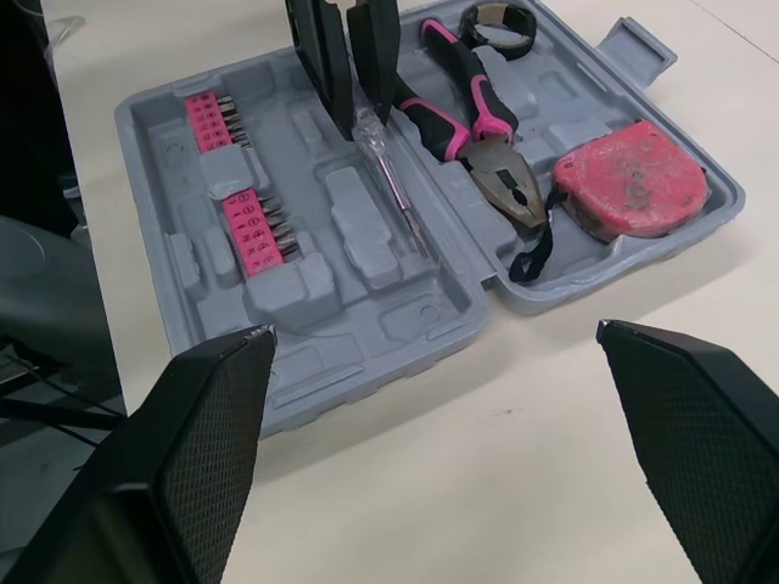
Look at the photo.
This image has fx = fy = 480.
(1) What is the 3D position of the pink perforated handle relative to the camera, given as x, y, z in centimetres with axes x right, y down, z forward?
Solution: (-6.1, -2.6, 21.0)
